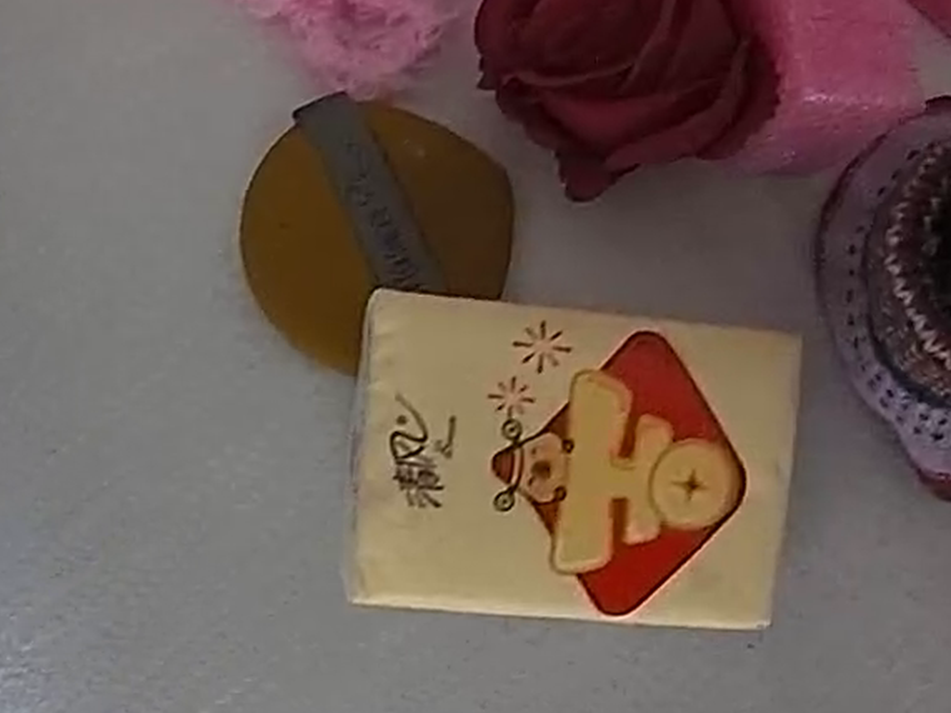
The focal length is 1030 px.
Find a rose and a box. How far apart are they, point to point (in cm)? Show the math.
Rose: pixel (622, 50), depth ~ 16.4 cm
Box: pixel (538, 463), depth ~ 17.5 cm
Offset across the image ~ 7.2 cm
Depth offset = 17.5 - 16.4 = 1.1 cm
Total distance = sqrt(offset across the image**2 + depth offset**2) = sqrt(7.2**2 + 1.1**2) = 7.3 cm
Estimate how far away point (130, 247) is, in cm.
20.1
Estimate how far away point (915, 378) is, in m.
0.156
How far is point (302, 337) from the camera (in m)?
0.195
